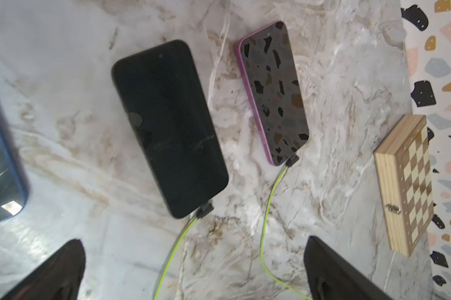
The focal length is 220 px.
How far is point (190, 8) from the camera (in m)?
0.200
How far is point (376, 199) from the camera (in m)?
0.406
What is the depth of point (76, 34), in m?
0.161
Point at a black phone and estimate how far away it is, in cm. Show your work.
Position in the image: (156, 76)
Edges: (146, 50), (202, 204)
Span in the image = sqrt((202 - 146)**2 + (204 - 50)**2) = 164 px
True span ~ 14.6 cm
Distance = focal length * true span / span in the image = 220 * 14.6 / 164 = 19.6 cm
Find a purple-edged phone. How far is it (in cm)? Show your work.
Position in the image: (264, 56)
Edges: (258, 30), (288, 157)
Span in the image = sqrt((288 - 258)**2 + (157 - 30)**2) = 130 px
True span ~ 14.6 cm
Distance = focal length * true span / span in the image = 220 * 14.6 / 130 = 24.7 cm
